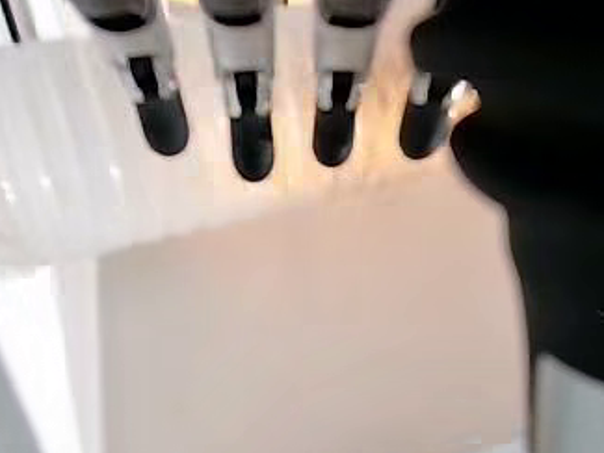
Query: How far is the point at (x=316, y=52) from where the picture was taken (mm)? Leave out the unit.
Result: 141
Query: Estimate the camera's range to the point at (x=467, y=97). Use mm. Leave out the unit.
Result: 149
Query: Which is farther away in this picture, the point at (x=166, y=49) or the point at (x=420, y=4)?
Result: point at (x=420, y=4)
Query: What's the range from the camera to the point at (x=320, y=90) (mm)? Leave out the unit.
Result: 149
